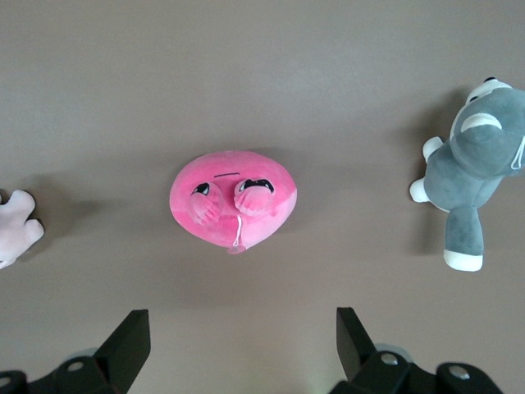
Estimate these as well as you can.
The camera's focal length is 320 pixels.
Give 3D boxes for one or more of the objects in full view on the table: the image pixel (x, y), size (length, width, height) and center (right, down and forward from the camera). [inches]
1. pink plush toy: [234, 200]; [6.4, 5.6, 7.7]; [-1.7, 0.0, 18.0] in

